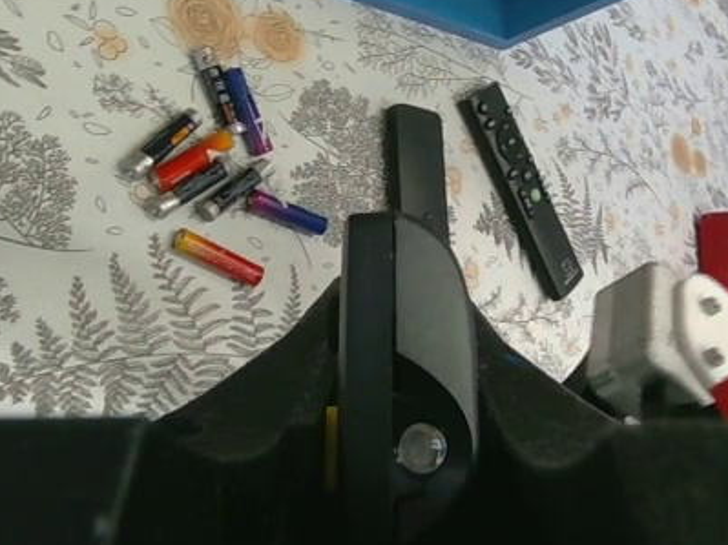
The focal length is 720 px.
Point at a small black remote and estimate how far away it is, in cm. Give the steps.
Pixel: (488, 115)
Edge pixels: (478, 91), (567, 293)
Span in the image = sqrt((567 - 478)**2 + (293 - 91)**2) = 221 px
True span ~ 14.9 cm
Depth = focal length * true span / span in the image = 720 * 14.9 / 221 = 48.5 cm
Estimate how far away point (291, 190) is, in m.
0.36
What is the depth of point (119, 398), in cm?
28.4
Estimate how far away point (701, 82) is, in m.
0.75
